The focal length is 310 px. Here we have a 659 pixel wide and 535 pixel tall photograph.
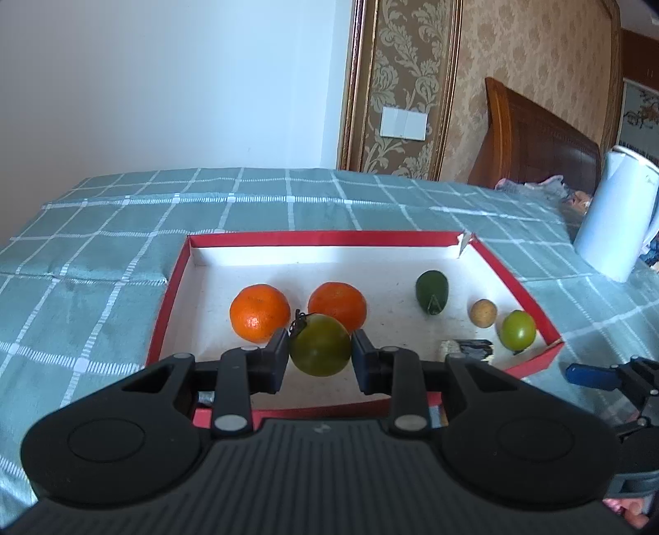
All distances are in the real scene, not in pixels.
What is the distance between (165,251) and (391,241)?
249mm

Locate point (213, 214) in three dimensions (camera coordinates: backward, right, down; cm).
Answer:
(-39.6, -14.6, -6.2)

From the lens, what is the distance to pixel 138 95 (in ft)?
1.923

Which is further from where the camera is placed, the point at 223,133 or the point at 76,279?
the point at 223,133

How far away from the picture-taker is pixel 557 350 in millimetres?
190

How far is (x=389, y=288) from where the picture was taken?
28.8 centimetres

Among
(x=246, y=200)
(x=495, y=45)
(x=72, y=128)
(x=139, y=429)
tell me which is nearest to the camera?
(x=139, y=429)

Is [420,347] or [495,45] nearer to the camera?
[420,347]

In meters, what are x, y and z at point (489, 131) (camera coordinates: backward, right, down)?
(-0.964, 0.644, -0.490)

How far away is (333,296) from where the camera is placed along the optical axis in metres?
0.221

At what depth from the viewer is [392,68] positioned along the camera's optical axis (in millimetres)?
719

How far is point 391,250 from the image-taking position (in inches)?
12.82

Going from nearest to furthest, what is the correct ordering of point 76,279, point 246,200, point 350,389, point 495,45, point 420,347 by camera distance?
point 350,389 < point 420,347 < point 76,279 < point 246,200 < point 495,45

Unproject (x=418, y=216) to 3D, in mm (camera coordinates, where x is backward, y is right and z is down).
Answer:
(-456, 152, -68)

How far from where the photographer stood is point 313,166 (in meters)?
0.883

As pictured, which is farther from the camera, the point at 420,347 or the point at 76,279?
the point at 76,279

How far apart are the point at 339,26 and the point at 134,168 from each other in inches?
26.32

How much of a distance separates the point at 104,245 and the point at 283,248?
0.227 metres

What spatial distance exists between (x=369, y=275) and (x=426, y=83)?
0.782 meters

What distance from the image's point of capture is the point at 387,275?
305 mm

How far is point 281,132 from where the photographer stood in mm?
793

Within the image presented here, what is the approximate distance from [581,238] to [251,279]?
22.51 inches

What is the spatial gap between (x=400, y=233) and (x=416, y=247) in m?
0.027
